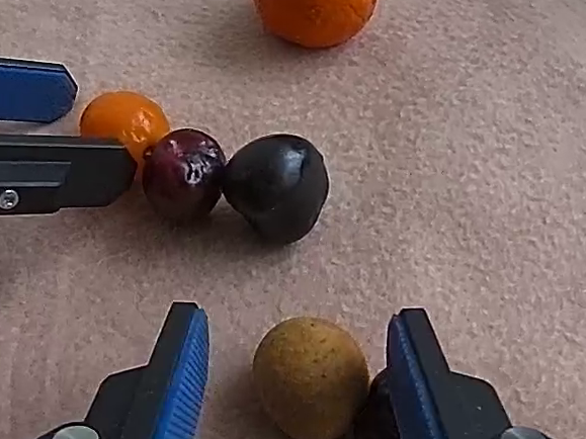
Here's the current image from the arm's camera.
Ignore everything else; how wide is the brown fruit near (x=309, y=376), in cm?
2.5
